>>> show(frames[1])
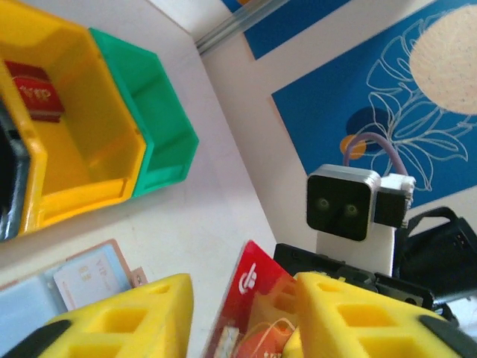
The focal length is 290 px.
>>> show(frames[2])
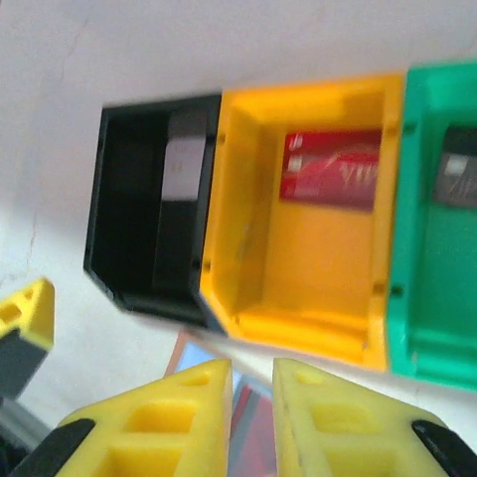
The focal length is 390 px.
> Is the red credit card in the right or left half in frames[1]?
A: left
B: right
A
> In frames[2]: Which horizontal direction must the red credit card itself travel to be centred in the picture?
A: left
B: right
A
